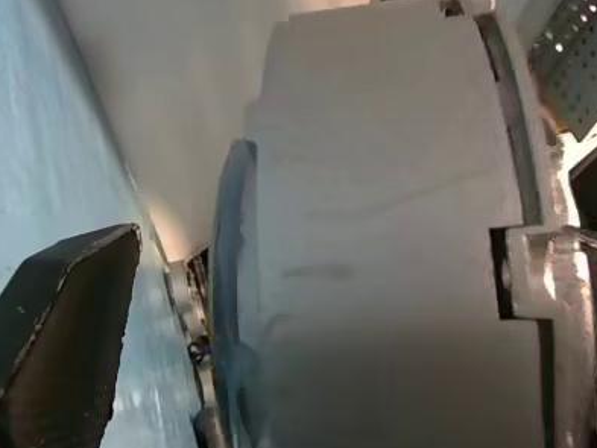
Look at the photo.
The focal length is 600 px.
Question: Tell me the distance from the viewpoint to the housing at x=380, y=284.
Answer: Looking through the camera, the housing at x=380, y=284 is about 2.9 in away.

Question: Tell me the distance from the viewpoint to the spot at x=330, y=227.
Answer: Looking through the camera, the spot at x=330, y=227 is about 3.0 in away.

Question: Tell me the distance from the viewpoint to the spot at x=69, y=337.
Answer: Looking through the camera, the spot at x=69, y=337 is about 2.9 in away.

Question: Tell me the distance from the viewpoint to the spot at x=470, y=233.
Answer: Looking through the camera, the spot at x=470, y=233 is about 3.0 in away.

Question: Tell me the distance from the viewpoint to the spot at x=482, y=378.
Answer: Looking through the camera, the spot at x=482, y=378 is about 2.9 in away.

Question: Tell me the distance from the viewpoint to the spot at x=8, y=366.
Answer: Looking through the camera, the spot at x=8, y=366 is about 2.5 in away.

